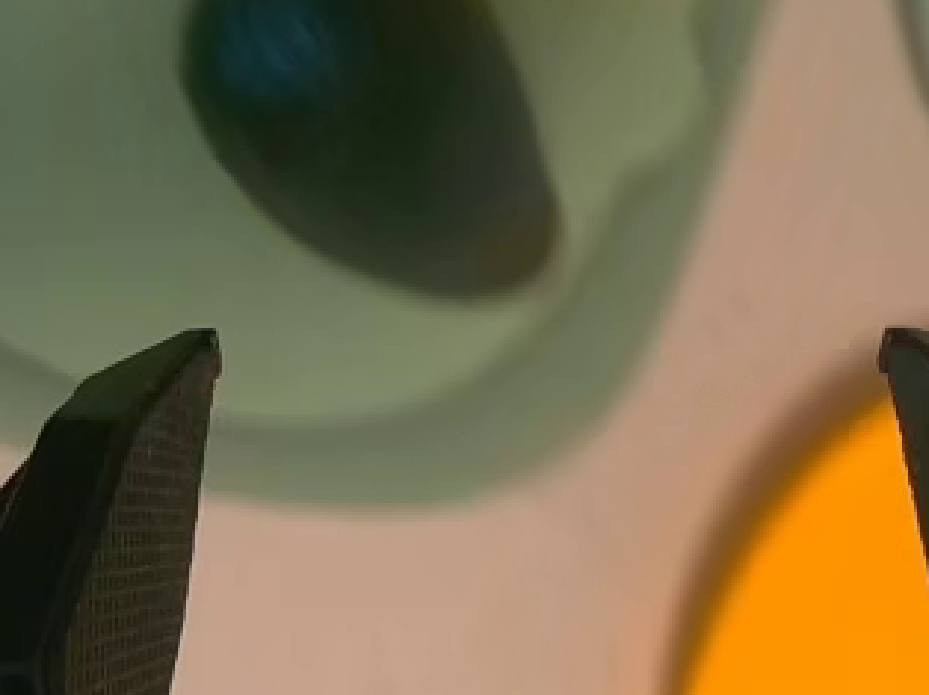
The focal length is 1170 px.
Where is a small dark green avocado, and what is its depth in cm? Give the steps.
Pixel: (356, 93)
Edge pixels: (229, 170), (509, 58)
Span in the image = sqrt((509 - 229)**2 + (170 - 58)**2) = 302 px
Actual span ~ 6.7 cm
Depth = focal length * actual span / span in the image = 1170 * 6.7 / 302 = 26.0 cm
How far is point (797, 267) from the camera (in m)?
0.30
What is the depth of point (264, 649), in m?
0.26
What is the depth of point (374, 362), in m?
0.26
